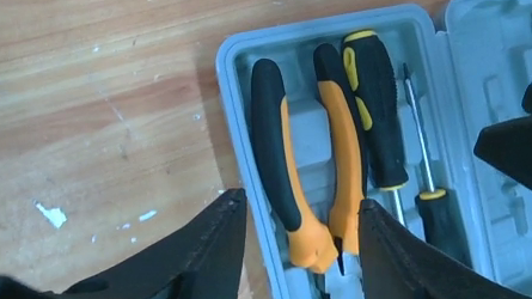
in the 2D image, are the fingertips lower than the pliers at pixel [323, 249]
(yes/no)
no
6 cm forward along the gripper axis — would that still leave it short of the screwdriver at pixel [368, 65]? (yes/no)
yes
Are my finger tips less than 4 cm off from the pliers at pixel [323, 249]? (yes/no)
no
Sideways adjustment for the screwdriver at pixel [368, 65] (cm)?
right: 3.2 cm
